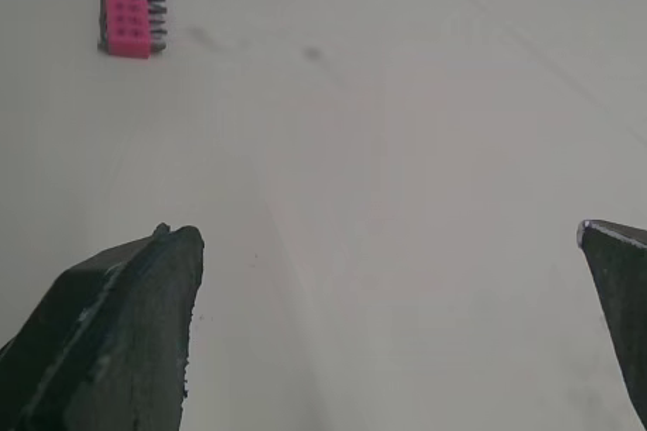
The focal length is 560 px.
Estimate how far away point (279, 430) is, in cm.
14.0
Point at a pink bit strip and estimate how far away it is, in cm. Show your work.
Pixel: (128, 11)
Opposite edges: (99, 12), (167, 12)
Apparent size = 167 - 99 = 68 px
True size ≈ 2.4 cm
Depth = focal length × true size / apparent size = 560 × 2.4 / 68 = 19.8 cm
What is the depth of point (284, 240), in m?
0.175
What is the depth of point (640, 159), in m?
0.283
